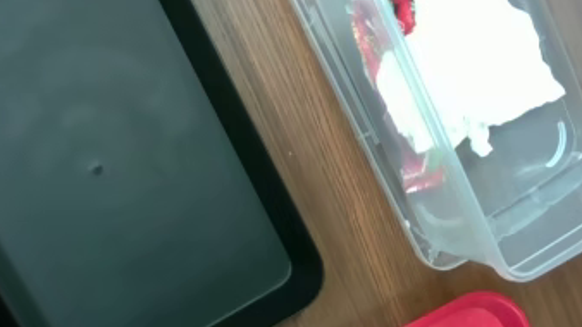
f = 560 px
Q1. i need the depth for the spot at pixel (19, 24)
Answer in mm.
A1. 348 millimeters

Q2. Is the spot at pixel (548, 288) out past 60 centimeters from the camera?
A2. no

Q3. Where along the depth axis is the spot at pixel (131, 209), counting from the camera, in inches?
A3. 14.0 inches

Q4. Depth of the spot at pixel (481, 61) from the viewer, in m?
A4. 0.409 meters

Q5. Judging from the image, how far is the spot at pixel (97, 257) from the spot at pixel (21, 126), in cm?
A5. 9.0 centimeters

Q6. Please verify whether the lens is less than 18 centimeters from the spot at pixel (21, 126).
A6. no

